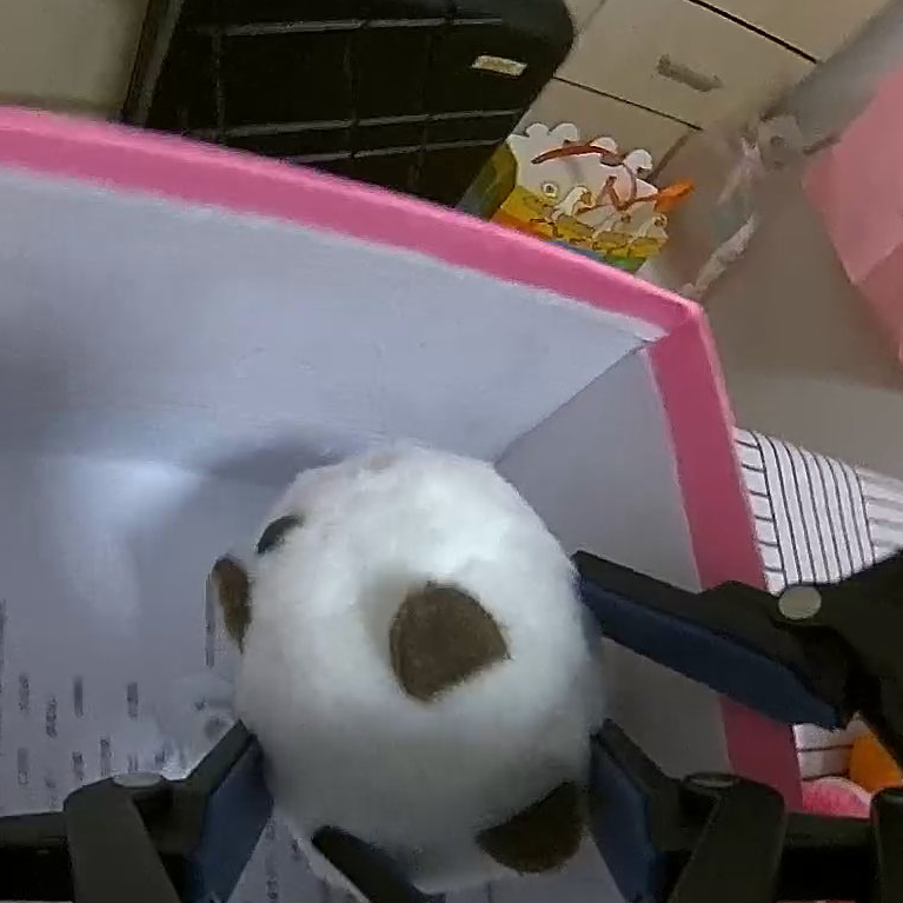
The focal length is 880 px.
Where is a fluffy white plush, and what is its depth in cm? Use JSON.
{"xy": [404, 772], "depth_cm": 13.2}
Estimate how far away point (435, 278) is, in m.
0.153
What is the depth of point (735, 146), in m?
1.011
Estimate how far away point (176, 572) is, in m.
0.205
